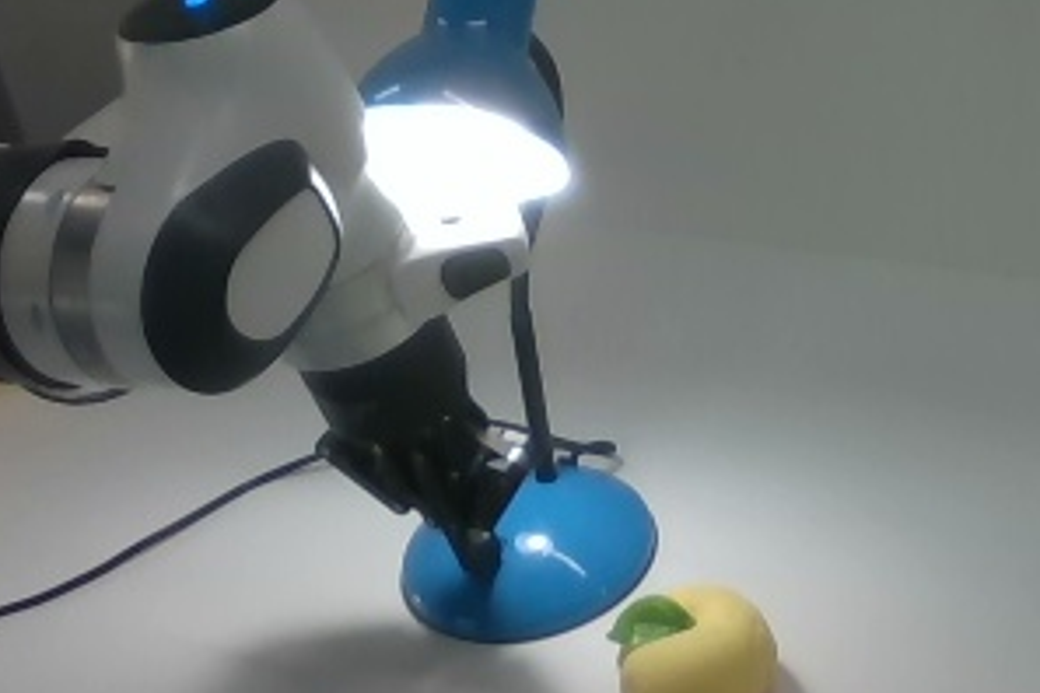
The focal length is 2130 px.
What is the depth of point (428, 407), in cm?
100.6
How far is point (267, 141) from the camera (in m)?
0.876
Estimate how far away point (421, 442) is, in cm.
103.9
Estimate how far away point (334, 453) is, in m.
1.082
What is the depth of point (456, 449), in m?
1.031
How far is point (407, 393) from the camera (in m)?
0.995
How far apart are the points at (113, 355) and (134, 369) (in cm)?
1.0
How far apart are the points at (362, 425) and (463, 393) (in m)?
0.052
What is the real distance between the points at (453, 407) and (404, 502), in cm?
9.5
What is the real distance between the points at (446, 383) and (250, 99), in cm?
19.3
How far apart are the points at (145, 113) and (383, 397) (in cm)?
19.2
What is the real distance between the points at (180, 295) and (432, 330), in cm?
18.0
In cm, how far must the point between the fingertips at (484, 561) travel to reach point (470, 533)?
3.4
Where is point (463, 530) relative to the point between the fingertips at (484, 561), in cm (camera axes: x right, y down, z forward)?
-0.6, -2.0, -3.9
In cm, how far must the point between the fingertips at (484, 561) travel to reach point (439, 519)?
4.8
